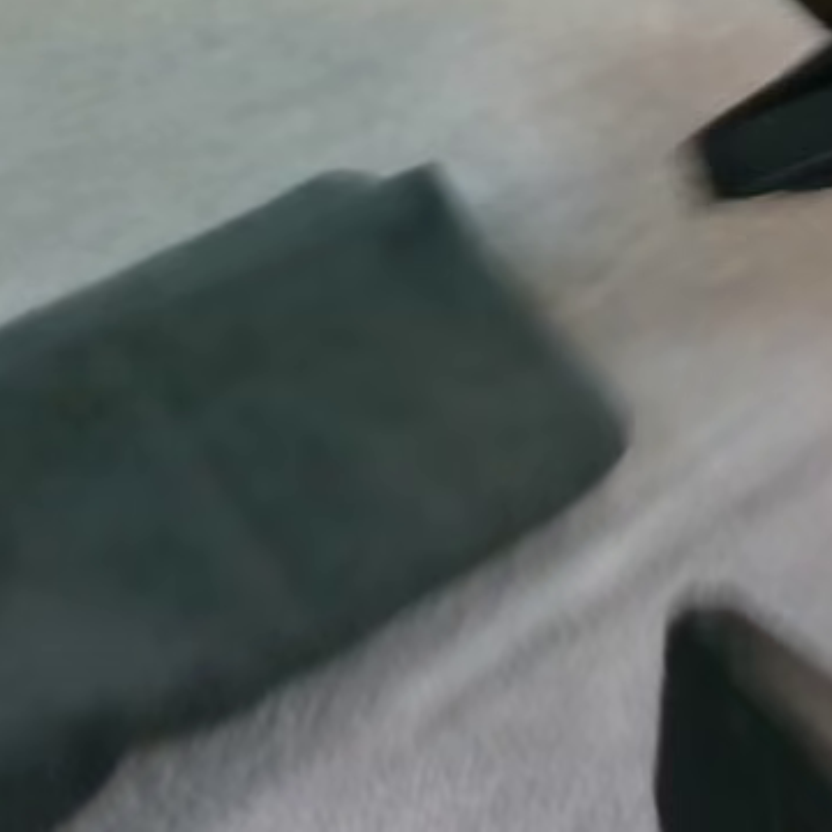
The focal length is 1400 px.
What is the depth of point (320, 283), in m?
0.469
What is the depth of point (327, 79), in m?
0.527
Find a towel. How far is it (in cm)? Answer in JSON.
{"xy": [149, 488], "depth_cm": 40.9}
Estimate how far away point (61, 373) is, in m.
0.425
